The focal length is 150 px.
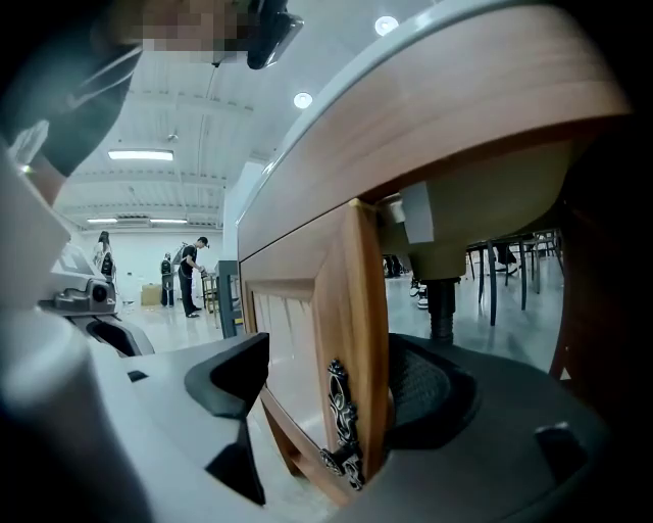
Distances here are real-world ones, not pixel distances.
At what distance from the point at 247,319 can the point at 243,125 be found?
101.40 inches

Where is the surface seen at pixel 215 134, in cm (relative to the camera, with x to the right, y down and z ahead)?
(-163.4, -182.1, 161.2)

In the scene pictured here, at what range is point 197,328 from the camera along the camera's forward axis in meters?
1.635

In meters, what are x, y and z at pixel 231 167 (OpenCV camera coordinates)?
(-1.796, -1.702, 2.394)

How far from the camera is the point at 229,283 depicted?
0.801m

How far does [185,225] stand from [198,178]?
2.229m

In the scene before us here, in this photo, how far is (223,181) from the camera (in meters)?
2.778

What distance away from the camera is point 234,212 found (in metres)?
2.651

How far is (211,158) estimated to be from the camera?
81.77 inches

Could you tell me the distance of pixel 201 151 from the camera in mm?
1837

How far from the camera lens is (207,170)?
2325 mm

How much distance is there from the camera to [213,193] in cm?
320.8

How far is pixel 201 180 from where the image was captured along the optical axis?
8.099 feet

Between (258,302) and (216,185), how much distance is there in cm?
369.2

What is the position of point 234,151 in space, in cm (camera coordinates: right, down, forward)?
(-154.2, -176.9, 205.5)
